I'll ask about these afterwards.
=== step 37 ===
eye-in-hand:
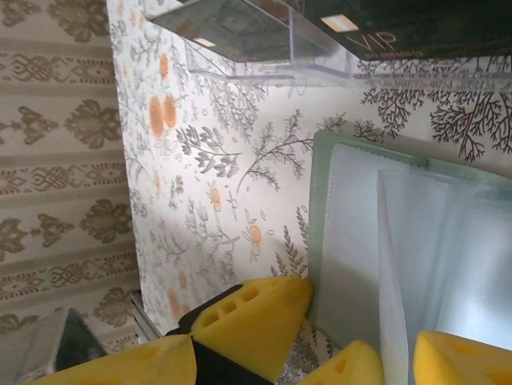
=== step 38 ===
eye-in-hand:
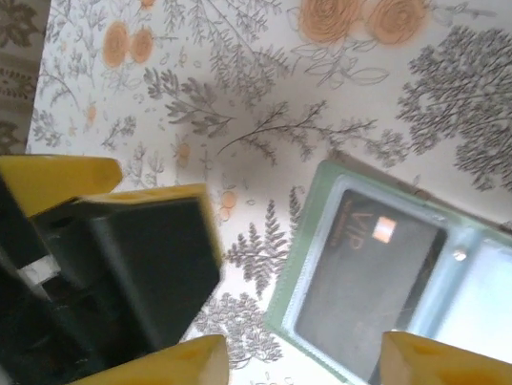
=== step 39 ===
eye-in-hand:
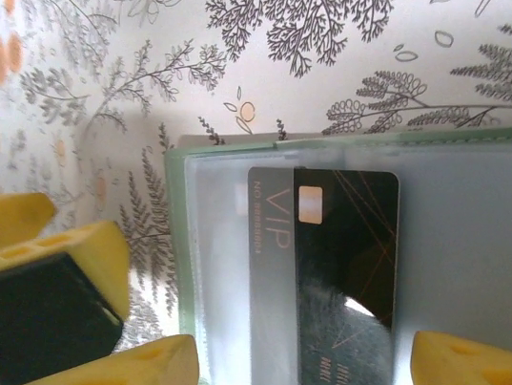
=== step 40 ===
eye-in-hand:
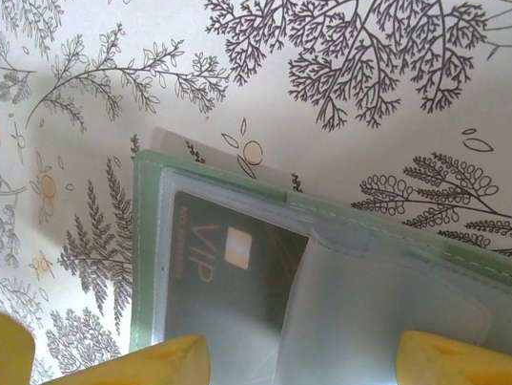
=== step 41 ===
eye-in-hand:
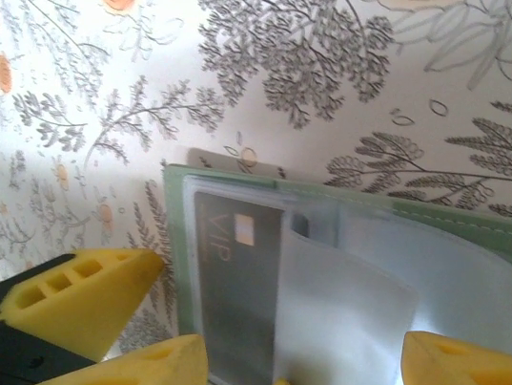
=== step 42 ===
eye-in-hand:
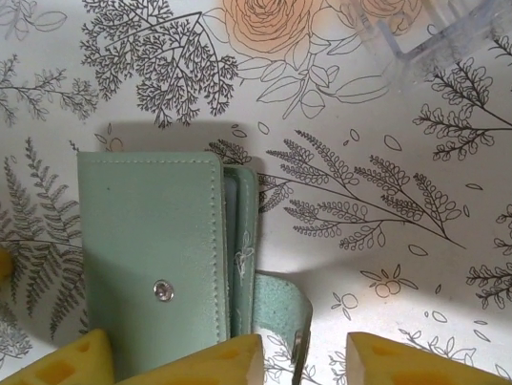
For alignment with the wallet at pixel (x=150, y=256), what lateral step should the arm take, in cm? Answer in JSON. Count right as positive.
{"right_cm": -5.7}
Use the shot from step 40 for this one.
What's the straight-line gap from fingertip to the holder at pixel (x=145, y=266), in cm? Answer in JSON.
{"result_cm": 7.0}
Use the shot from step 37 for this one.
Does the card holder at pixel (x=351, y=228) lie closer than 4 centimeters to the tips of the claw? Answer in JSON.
{"result": false}
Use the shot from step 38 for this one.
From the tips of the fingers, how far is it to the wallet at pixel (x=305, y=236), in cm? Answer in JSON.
{"result_cm": 12.1}
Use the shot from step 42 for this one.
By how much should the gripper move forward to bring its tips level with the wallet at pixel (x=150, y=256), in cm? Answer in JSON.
{"result_cm": 5.0}
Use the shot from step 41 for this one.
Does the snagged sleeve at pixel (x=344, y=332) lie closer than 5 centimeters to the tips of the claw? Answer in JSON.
{"result": true}
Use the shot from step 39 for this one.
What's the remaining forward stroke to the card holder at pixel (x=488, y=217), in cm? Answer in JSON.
{"result_cm": 1.0}
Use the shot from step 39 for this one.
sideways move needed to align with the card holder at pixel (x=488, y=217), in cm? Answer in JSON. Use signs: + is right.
{"right_cm": 4.4}
